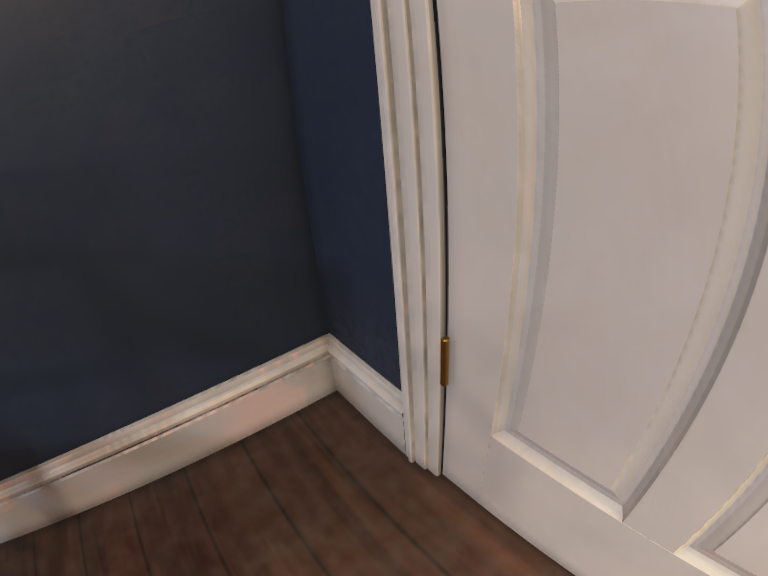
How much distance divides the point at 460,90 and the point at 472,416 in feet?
1.485

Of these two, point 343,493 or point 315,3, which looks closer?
point 315,3

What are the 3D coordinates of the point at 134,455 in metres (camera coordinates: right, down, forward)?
(-0.544, 0.365, 0.641)

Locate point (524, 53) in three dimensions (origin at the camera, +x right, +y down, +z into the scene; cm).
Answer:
(13.0, -21.7, 28.5)

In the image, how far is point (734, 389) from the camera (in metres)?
0.216

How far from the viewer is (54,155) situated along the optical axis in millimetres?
413

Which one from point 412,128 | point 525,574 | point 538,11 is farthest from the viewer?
point 525,574

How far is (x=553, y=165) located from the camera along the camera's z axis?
0.315 meters

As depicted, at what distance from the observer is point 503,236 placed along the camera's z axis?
387 mm

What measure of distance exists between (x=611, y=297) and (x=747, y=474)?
0.239m

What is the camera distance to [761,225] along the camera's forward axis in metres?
0.176

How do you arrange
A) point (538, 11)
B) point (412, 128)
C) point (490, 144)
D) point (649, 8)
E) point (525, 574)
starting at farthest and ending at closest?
point (525, 574)
point (412, 128)
point (490, 144)
point (538, 11)
point (649, 8)

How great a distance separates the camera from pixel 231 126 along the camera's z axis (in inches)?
23.40

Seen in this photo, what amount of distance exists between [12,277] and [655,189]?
0.865 meters

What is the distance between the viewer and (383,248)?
58.1cm

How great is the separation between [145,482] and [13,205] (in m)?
0.652

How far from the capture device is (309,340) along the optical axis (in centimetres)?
87.1

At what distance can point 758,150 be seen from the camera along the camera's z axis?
0.162 meters

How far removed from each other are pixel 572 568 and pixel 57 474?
1.022 metres

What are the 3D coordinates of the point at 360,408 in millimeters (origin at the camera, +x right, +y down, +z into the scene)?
(-56, 287, 867)

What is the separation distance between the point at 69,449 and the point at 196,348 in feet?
1.279

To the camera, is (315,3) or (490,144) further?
(315,3)

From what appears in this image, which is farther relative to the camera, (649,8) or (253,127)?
(253,127)
